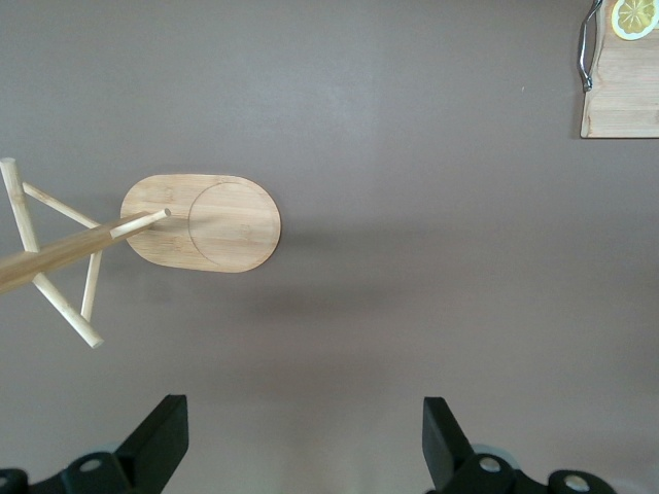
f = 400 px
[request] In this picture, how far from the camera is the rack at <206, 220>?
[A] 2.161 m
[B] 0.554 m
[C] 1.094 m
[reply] B
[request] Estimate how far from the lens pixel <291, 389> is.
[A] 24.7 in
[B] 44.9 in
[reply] A
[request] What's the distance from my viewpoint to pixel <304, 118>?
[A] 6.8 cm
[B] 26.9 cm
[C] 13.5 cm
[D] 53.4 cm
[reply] D
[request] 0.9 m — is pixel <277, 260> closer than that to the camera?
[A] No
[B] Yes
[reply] B
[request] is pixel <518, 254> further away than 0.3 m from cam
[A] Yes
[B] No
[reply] A
